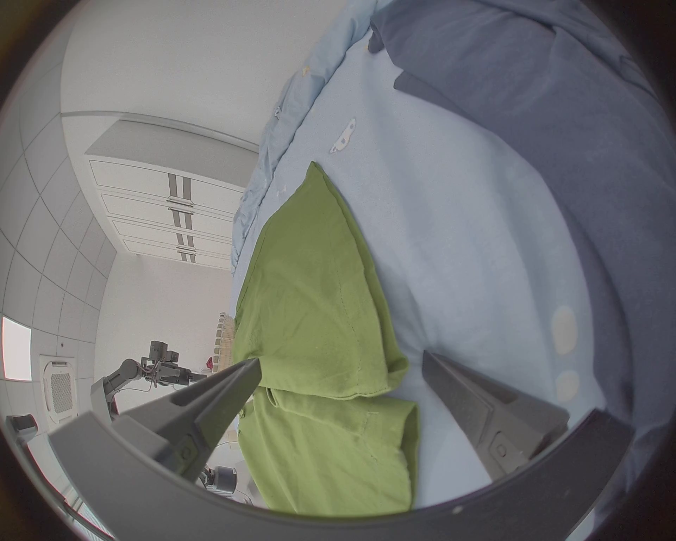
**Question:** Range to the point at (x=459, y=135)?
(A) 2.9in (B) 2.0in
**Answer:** A

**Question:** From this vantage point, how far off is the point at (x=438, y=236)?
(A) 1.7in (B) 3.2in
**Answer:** B

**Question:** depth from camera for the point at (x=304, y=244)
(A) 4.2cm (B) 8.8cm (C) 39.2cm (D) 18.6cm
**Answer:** D

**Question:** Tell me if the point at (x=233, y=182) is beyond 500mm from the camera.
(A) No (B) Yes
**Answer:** B

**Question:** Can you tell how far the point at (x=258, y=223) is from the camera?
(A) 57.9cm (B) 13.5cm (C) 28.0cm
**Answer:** A

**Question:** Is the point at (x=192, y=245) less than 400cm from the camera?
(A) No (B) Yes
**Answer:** B

